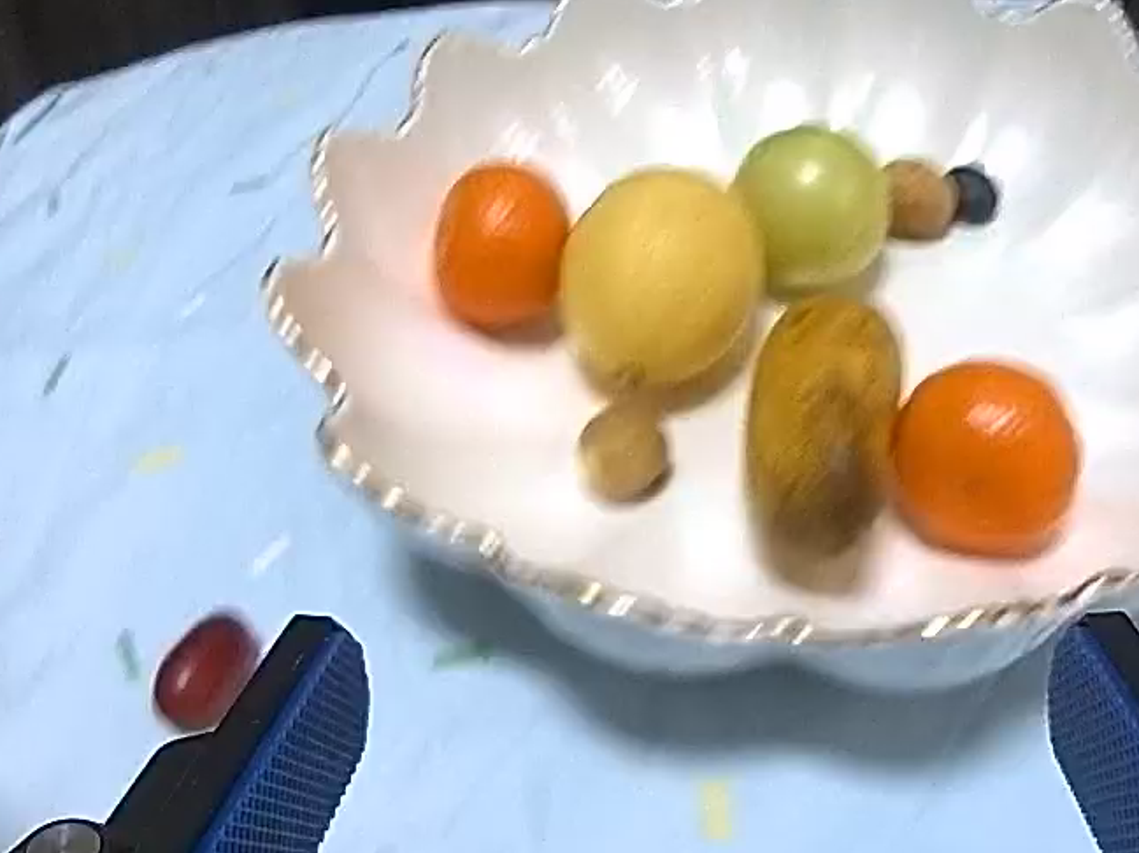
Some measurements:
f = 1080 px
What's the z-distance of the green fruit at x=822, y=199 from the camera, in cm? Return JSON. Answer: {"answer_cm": 30.0}
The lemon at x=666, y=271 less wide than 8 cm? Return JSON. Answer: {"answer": true}
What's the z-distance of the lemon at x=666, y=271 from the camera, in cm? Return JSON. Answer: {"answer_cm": 27.1}
